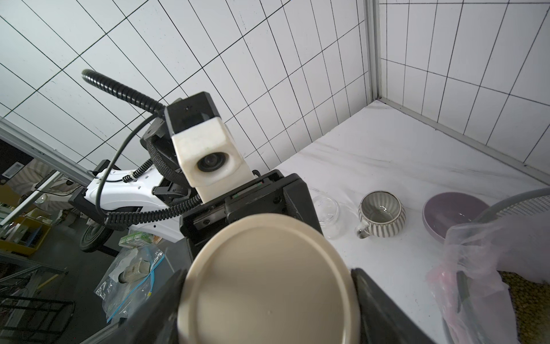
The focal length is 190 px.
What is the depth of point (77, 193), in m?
0.407
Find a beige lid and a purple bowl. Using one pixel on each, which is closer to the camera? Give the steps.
Beige lid: pixel (268, 287), depth ≈ 7.9 cm
Purple bowl: pixel (449, 209), depth ≈ 44.2 cm
Comparison: 7.9 < 44.2
Answer: beige lid
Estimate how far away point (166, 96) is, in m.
0.573
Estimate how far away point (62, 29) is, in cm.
43.0
